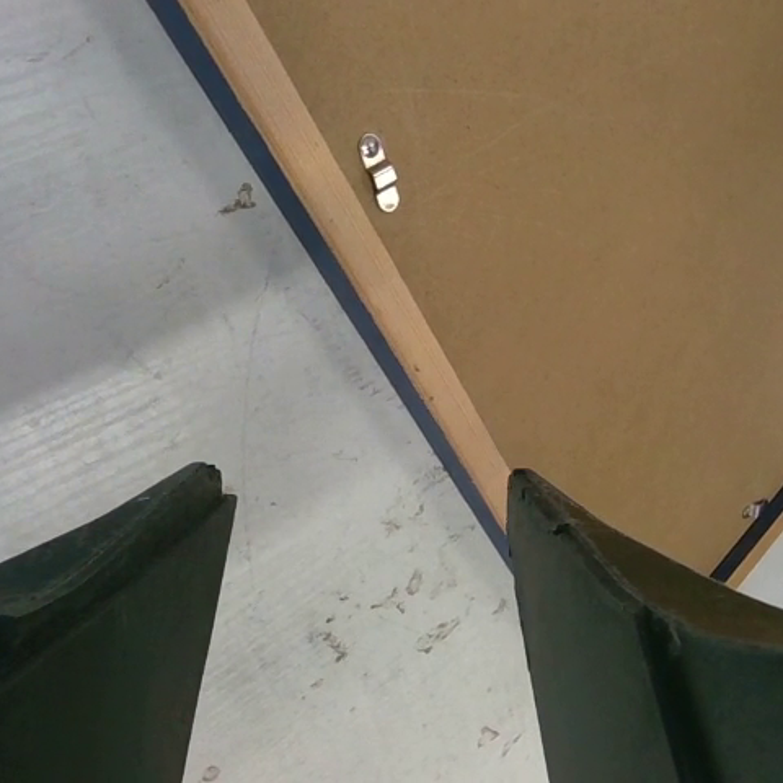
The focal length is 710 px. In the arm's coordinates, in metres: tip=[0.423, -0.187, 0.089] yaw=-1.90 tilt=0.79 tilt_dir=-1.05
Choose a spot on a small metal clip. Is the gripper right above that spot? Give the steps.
Small metal clip: at (369, 145)
Spot straight below the gripper: (229, 388)
Offset right in the picture ~ 0.042 m
Offset up in the picture ~ 0.069 m
Picture right, in the arm's axes = (cos(yaw), sin(yaw)) = (cos(-1.90), sin(-1.90)) = (-0.323, -0.946)
Picture up, in the arm's axes = (-sin(yaw), cos(yaw)) = (0.946, -0.323)
Move = offset right * picture right + offset up * picture up = 0.042 * (-0.323, -0.946) + 0.069 * (0.946, -0.323) = (0.052, -0.062) m
New position = tip + move = (0.423, -0.187) + (0.052, -0.062) = (0.475, -0.249) m
Length of the move = sqrt(0.052**2 + (-0.062)**2) = 0.081 m
Lined up (within 0.02 m)? 0.081 >= 0.02, so no
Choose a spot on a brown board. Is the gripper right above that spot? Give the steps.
Brown board: at (643, 276)
Spot straight below the gripper: (229, 388)
Offset right in the picture ~ 0.172 m
Offset up in the picture ~ 0.022 m
Picture right, in the arm's axes = (cos(yaw), sin(yaw)) = (cos(-1.90), sin(-1.90)) = (-0.323, -0.946)
Picture up, in the arm's axes = (-sin(yaw), cos(yaw)) = (0.946, -0.323)
Move = offset right * picture right + offset up * picture up = 0.172 * (-0.323, -0.946) + 0.022 * (0.946, -0.323) = (-0.035, -0.170) m
New position = tip + move = (0.423, -0.187) + (-0.035, -0.170) = (0.388, -0.357) m
Length of the move = sqrt((-0.035)**2 + (-0.170)**2) = 0.174 m
Lined up (within 0.02 m)? 0.174 >= 0.02, so no
